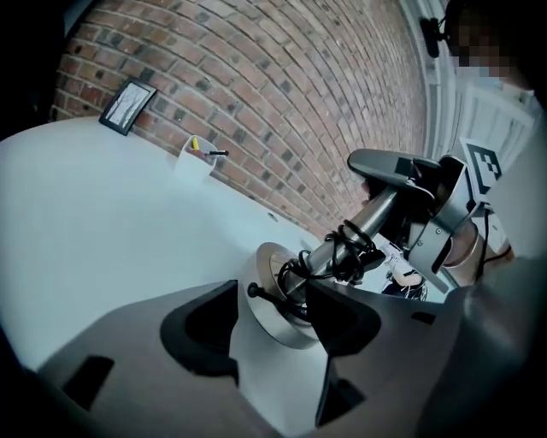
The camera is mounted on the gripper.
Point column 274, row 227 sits 46.1 centimetres from the camera.
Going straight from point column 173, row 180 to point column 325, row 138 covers 57.9 centimetres.
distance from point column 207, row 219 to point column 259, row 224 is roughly 17.8 centimetres
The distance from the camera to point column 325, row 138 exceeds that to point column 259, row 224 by 9.7 centimetres.
